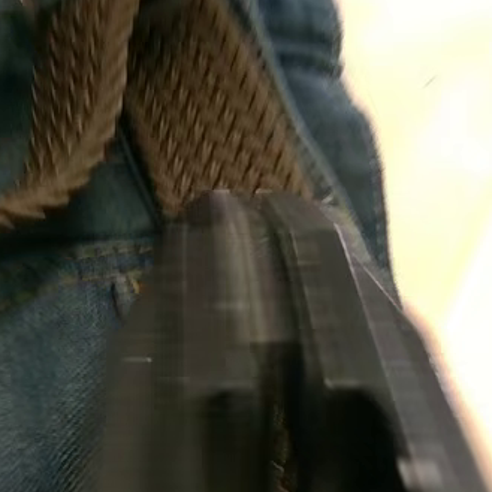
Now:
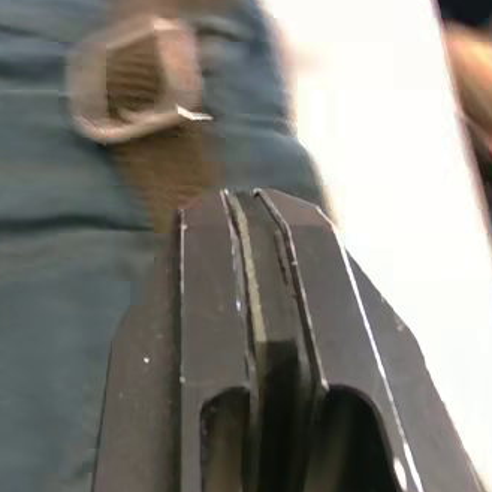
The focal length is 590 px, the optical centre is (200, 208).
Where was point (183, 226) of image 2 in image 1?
on the gripper
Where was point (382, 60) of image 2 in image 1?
out of view
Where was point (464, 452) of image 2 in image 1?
on the gripper
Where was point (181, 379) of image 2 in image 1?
on the gripper
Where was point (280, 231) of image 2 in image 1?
on the gripper
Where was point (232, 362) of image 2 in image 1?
on the gripper
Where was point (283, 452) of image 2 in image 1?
on the gripper
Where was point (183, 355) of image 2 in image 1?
on the gripper
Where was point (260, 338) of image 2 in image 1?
on the gripper
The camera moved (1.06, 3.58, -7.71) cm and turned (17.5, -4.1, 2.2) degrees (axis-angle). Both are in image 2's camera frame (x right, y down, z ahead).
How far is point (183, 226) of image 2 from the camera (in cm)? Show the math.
Same point in image 1: it moves with the camera, so can't triangulate
Depth by eye ≈ 7.6 cm
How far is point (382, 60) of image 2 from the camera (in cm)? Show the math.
Same point in image 1: out of view, so can't triangulate
Depth by eye ≈ 39.0 cm
